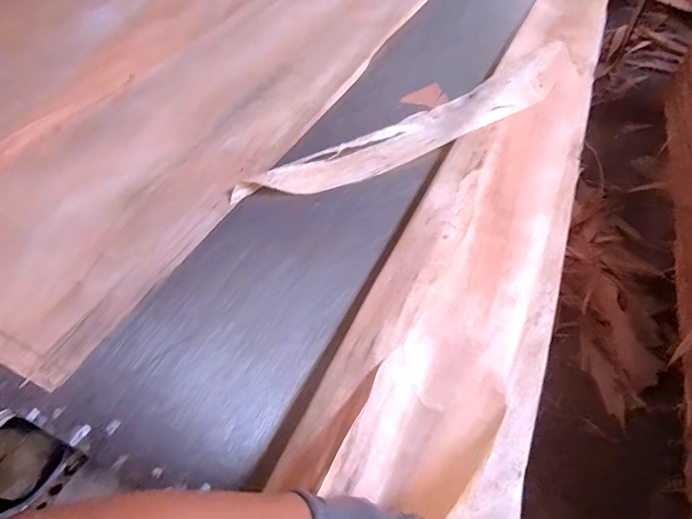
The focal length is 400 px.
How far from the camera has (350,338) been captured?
0.651 m

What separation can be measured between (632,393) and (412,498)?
1146 mm

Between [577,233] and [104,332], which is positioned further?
[577,233]

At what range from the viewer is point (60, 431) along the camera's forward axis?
641 mm

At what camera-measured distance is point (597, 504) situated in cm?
114.1

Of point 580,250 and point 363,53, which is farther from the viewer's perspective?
point 580,250

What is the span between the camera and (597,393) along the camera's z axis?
1.230 metres

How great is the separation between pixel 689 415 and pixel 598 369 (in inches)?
14.10

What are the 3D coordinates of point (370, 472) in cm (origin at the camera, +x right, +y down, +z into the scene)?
(3.4, 28.5, 53.0)

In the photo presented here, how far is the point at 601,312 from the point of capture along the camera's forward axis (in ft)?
4.806

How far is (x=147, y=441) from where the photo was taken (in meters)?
0.621

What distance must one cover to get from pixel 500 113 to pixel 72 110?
5.551 feet

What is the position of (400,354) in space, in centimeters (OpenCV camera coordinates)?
(8.8, 15.2, 62.7)

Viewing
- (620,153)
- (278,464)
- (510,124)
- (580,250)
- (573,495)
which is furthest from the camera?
(620,153)

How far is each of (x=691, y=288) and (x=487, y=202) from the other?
0.901m

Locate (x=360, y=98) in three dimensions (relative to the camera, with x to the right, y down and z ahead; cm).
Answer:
(4.4, -45.1, 111.5)

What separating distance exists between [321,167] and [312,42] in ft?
2.222

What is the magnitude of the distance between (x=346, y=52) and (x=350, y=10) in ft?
1.193

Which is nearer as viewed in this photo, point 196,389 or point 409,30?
point 196,389

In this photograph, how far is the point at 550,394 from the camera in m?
1.324

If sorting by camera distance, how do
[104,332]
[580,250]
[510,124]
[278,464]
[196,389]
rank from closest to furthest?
[278,464], [196,389], [104,332], [510,124], [580,250]

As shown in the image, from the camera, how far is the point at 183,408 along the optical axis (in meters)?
0.645

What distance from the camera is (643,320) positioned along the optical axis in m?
1.374
